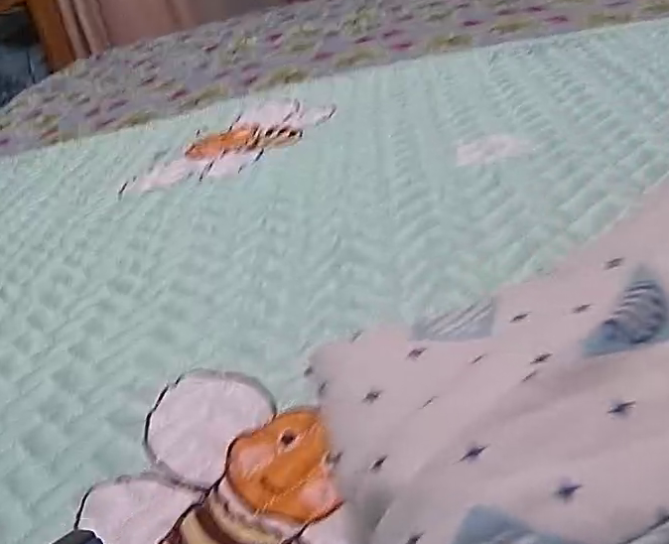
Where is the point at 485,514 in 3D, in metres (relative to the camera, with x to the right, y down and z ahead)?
(0.027, 0.042, 0.124)

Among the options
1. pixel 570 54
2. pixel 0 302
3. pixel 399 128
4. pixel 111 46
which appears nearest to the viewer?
pixel 0 302

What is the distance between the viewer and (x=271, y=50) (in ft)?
3.209

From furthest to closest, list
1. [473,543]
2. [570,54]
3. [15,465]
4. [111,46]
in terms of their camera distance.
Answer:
[111,46], [570,54], [15,465], [473,543]

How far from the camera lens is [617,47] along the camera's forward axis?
1.996 feet

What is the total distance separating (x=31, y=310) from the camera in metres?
0.389

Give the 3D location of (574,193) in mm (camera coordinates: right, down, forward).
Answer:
(120, -42, 360)

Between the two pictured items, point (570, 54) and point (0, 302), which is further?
point (570, 54)

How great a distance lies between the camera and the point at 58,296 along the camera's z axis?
395mm

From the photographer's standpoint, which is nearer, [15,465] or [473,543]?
[473,543]

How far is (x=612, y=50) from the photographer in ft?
1.961

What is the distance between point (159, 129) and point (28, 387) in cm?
43.7

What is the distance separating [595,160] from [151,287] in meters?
0.248

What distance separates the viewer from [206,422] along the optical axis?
25.7 centimetres

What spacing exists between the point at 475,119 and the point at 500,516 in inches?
16.16

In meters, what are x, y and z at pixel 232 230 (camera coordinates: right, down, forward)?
(-0.057, -0.023, 0.412)

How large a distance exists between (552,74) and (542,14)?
12.15 inches

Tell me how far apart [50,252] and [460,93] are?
1.072 feet

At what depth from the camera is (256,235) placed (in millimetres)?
402

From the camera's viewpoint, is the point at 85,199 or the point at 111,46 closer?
the point at 85,199

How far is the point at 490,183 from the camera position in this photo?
393mm

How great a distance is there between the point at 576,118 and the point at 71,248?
334 mm

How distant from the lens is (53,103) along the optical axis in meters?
1.063
